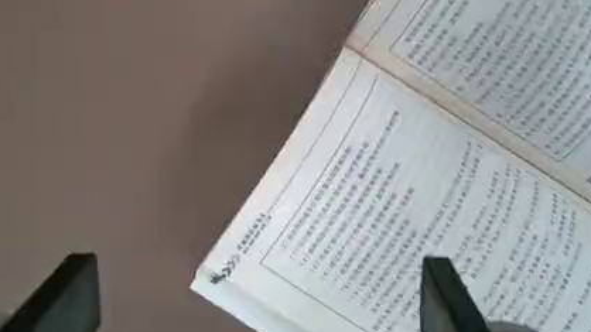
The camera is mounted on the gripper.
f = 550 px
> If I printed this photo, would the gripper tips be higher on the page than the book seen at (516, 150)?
No.
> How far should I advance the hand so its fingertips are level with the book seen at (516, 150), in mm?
Still 163 mm.
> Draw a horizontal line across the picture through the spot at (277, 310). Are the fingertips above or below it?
The fingertips appear above the spot at (277, 310) in the picture.
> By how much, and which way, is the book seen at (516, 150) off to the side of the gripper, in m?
Estimate: 0.135 m right.
